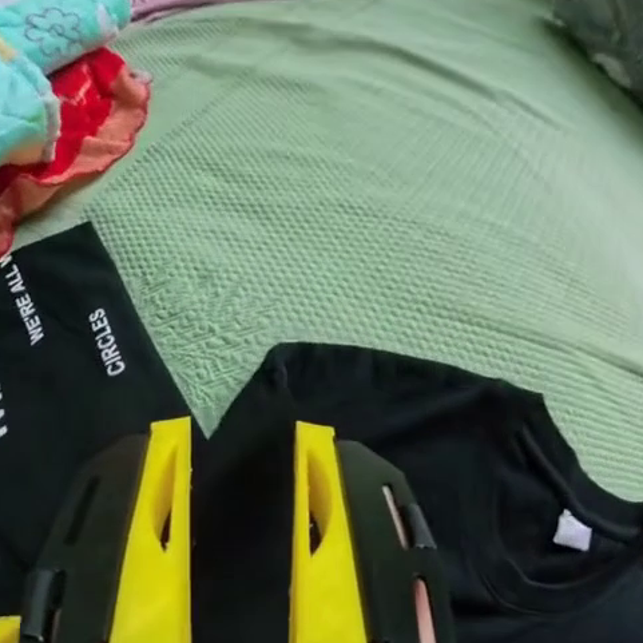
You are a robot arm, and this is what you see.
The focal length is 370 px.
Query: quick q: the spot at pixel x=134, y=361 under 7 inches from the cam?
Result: No
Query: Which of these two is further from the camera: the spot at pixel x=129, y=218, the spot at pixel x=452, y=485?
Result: The spot at pixel x=129, y=218 sits farther back.
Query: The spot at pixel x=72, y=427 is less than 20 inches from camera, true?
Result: Yes
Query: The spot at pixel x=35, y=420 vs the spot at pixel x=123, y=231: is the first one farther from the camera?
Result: No
